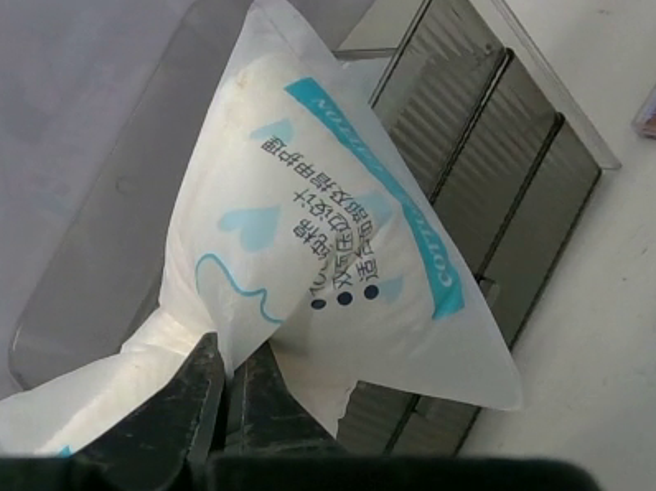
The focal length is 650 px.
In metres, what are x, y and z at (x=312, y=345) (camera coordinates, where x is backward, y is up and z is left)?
(-0.135, -0.021, 0.003)

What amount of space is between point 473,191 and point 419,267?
0.17 m

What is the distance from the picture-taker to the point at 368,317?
0.13 meters

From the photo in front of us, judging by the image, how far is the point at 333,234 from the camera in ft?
0.42

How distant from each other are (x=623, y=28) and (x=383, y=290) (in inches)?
12.52

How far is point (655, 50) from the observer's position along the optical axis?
36.2cm

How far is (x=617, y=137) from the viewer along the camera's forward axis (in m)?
0.35

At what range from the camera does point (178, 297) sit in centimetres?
14.2

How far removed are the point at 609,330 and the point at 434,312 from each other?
8.20 inches

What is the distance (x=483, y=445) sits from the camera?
1.066 ft

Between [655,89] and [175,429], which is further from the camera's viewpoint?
[655,89]

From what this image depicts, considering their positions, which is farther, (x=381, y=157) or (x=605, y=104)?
(x=605, y=104)

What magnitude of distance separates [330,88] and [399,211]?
33 mm

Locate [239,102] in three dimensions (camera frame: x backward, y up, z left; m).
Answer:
(-0.140, 0.031, 0.019)

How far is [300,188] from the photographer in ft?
0.43

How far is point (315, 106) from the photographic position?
13.9 centimetres

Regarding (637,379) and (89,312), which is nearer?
(637,379)

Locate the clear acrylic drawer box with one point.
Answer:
[496, 150]

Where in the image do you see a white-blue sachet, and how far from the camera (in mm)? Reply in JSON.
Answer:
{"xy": [323, 249], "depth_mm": 128}
